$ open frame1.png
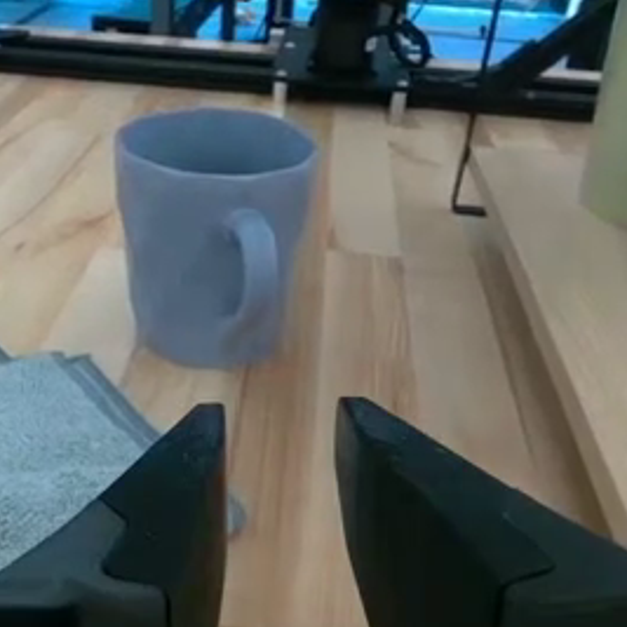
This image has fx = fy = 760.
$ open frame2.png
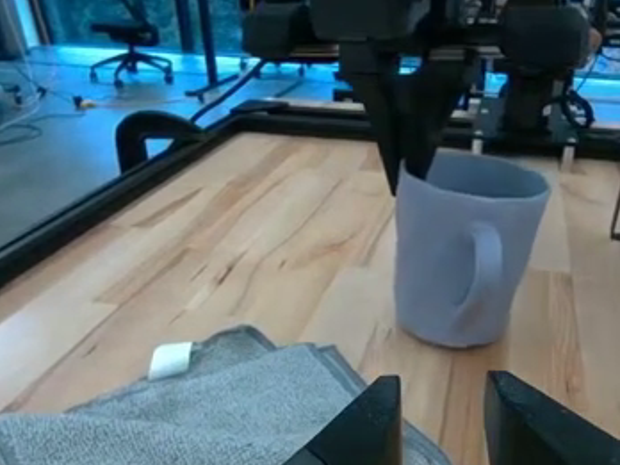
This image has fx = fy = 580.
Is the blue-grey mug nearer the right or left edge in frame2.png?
right
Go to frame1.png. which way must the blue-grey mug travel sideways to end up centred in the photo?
right
